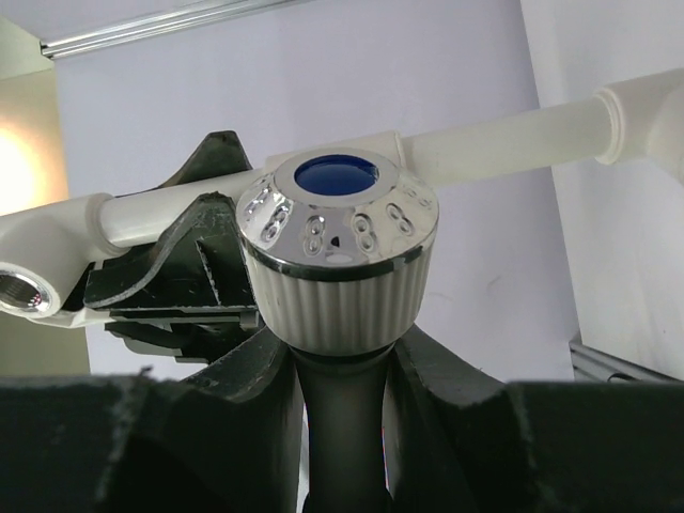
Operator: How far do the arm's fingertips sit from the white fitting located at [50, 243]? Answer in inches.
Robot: Approximately 5.9 in
